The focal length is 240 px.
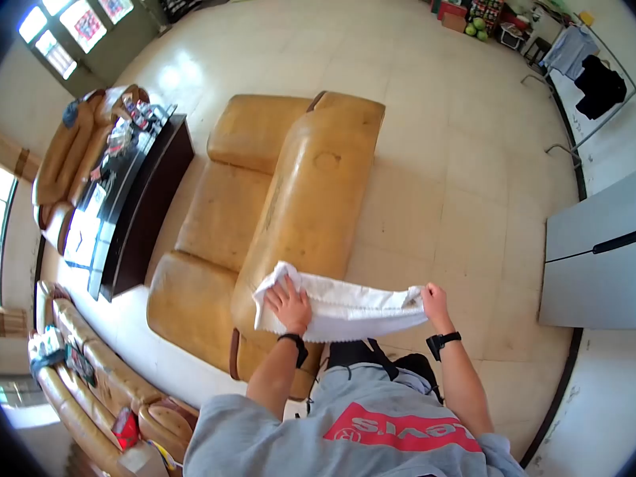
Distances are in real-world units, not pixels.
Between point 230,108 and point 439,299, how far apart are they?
4.814ft

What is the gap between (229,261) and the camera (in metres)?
1.247

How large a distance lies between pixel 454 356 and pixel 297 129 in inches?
37.10

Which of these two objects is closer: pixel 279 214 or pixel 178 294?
pixel 279 214

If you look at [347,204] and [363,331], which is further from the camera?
[347,204]

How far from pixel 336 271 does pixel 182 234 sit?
1.010 m

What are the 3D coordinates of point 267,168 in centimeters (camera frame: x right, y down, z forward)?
(-27.3, -37.5, 125.3)

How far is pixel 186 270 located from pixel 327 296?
817 mm

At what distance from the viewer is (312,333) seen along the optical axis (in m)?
0.719

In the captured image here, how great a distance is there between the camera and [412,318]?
62.5 centimetres

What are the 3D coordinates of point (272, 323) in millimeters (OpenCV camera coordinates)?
(-148, 269, 731)

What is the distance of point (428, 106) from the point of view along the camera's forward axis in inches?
69.26

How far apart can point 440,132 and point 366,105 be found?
1.202 metres

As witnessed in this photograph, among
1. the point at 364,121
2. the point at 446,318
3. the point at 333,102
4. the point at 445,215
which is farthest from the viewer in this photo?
the point at 445,215

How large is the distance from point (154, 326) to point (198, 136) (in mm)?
1606

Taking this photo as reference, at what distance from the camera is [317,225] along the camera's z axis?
0.754 meters

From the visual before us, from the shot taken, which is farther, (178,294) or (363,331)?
(178,294)

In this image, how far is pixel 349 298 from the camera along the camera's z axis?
0.714 metres

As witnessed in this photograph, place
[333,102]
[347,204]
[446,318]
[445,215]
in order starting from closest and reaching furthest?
[446,318]
[347,204]
[333,102]
[445,215]

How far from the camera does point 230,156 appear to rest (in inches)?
50.44

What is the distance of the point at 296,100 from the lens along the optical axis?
1244 millimetres

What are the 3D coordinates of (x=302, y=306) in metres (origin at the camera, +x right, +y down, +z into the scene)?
(-0.047, 0.203, 0.711)

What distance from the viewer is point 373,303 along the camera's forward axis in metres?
0.682
